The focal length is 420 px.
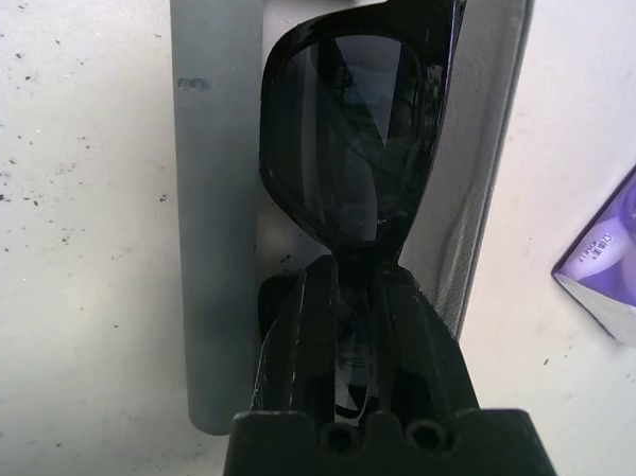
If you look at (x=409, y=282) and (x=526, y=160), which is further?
(x=526, y=160)

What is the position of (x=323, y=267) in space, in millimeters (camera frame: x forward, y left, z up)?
(113, -2, -8)

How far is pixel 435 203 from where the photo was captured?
13.9 centimetres

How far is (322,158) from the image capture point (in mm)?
113

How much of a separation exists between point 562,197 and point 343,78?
0.517 feet

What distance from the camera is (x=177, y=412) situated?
0.165m

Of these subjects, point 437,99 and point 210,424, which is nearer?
point 437,99

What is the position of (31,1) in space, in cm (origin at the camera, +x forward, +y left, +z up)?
(10.2, 7.2, 5.9)

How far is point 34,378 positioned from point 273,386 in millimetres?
106

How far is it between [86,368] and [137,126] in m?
0.086

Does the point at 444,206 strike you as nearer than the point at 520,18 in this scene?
No

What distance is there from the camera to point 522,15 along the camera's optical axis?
0.103 m

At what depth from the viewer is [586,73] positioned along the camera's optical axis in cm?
18.5

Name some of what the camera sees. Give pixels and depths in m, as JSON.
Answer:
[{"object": "black sunglasses", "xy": [351, 142], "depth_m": 0.109}]

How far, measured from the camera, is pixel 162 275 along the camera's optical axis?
0.141m

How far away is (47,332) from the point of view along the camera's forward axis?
0.436ft

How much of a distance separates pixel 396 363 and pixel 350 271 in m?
0.042

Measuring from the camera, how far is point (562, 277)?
8.72 inches
